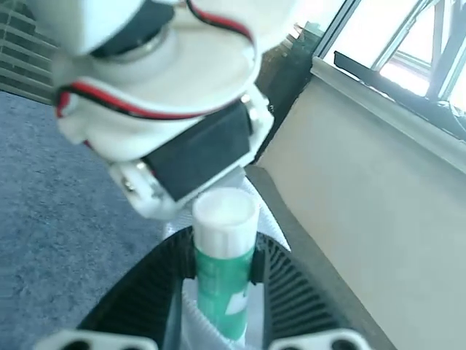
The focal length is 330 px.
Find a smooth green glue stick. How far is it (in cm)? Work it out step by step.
Location: (220, 280)
Opposite edges: (196, 261), (251, 267)
Size in the image = √((251 − 196)² + (267 − 261)²) = 55 px
Physical size ≈ 1.9 cm
Depth = focal length × physical size / size in the image = 330 × 1.9 / 55 = 11.4 cm
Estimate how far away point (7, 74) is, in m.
0.575
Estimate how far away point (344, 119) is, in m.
0.669
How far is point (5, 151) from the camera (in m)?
0.390
